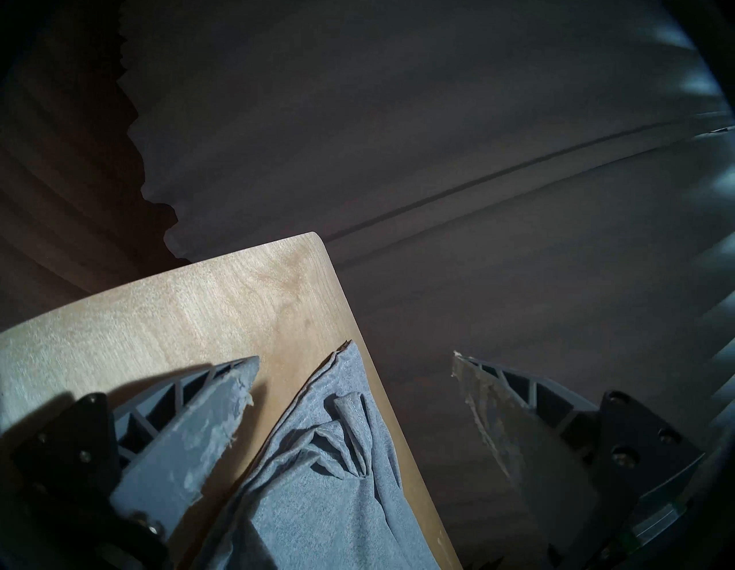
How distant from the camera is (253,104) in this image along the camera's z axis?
0.785 metres

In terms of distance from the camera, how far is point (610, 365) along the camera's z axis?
79.8cm

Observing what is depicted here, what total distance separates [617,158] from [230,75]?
1181 mm

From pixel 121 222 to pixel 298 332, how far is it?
996mm

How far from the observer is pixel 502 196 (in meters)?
0.739

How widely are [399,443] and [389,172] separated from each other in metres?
0.670

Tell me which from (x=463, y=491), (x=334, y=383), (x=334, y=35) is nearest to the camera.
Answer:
(x=334, y=383)

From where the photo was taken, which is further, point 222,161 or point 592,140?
point 222,161

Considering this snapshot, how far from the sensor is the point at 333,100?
2.448 ft

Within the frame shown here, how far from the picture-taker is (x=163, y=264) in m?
0.960

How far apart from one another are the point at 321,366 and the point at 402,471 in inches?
8.05

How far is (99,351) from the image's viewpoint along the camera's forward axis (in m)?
0.085

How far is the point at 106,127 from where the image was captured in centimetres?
80.1

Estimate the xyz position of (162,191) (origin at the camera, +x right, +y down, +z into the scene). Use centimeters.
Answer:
(-72.8, -33.4, 92.8)

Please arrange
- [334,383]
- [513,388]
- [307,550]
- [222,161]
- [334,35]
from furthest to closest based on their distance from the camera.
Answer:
[222,161] > [334,35] > [334,383] > [307,550] > [513,388]

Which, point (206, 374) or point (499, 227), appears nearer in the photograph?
point (206, 374)

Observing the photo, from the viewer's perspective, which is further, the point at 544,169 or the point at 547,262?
the point at 547,262

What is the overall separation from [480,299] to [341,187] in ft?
1.752

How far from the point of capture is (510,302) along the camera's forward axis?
81.6cm

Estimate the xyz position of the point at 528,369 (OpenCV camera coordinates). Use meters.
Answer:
(0.541, 0.280, 0.856)

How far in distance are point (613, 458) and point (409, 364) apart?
3.015 ft

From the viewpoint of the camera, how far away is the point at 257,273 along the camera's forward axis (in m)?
0.194

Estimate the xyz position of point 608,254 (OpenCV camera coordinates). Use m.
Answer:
(0.732, -0.087, 0.728)
